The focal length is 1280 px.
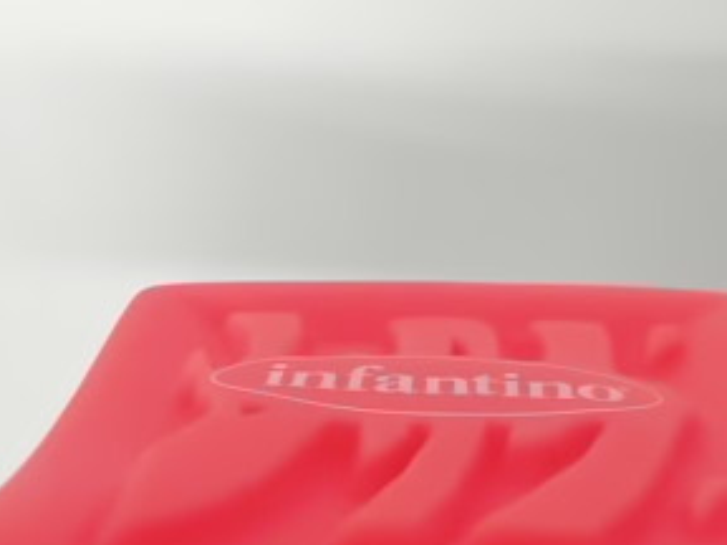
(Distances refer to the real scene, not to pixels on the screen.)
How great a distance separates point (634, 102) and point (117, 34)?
0.102m

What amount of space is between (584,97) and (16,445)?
0.141 m

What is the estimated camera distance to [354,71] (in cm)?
25.4

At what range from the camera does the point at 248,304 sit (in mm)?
105

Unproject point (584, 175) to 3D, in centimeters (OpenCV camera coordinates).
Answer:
(4.4, -2.0, 25.5)

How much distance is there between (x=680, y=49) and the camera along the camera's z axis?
24.6cm

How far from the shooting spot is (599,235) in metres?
0.258

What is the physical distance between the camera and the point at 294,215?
10.33 inches

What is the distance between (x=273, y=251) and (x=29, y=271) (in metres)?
0.051

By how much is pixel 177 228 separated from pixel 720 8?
116 millimetres

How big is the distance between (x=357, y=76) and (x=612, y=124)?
2.02 inches

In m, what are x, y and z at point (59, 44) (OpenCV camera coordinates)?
(-0.059, -0.045, 0.257)

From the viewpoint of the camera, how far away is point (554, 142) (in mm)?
254

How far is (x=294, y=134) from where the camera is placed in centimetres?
25.8

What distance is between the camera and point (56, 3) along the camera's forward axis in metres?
0.255

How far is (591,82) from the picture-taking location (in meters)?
0.250

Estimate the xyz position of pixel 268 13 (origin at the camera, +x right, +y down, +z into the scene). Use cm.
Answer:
(-1.8, -5.0, 25.2)
